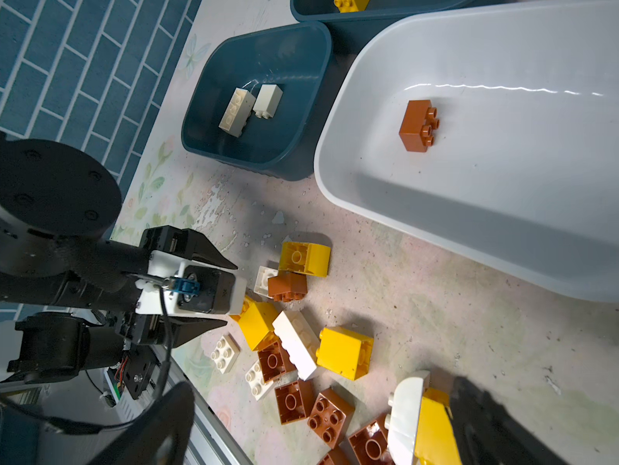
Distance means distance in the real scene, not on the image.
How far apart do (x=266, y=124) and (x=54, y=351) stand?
409 millimetres

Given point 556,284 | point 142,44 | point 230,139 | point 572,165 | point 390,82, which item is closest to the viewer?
point 556,284

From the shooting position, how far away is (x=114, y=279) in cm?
18.7

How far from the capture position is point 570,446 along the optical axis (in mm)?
159

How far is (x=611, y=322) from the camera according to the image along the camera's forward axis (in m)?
0.163

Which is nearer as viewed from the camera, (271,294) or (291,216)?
(271,294)

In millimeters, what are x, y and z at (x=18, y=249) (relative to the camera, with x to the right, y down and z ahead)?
(-145, 8, 135)

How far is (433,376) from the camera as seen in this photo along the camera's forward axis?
210 mm

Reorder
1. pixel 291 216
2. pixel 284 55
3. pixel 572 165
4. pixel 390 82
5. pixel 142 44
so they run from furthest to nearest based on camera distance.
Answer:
pixel 142 44
pixel 284 55
pixel 291 216
pixel 390 82
pixel 572 165

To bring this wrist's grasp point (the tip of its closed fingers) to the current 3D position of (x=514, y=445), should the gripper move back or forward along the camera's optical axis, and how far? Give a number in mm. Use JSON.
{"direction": "back", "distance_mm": 33}

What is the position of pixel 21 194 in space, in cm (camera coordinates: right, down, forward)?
(-13.1, -1.6, 12.4)

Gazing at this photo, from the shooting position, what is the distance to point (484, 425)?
0.068m

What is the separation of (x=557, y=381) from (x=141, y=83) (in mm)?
857

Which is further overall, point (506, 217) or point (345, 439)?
point (345, 439)

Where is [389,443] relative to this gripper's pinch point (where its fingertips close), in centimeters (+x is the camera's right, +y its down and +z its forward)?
(5.8, 9.3, 9.5)

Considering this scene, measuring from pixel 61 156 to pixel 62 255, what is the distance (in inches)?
1.95

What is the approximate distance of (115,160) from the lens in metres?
0.655

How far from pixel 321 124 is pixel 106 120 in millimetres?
592

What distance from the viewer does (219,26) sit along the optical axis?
1.858ft

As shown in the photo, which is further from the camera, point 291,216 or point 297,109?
point 297,109

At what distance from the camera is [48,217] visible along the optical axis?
12.8 centimetres

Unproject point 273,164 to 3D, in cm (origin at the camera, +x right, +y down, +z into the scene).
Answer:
(-3.7, -6.6, 27.8)

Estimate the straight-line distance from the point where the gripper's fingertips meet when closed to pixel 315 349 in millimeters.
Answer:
175

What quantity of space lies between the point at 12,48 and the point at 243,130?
1.474 ft

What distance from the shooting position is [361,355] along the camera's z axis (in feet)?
0.736

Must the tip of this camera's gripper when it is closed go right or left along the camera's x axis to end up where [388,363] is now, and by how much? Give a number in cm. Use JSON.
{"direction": "right", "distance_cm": 7.0}

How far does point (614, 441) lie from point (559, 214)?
138 millimetres
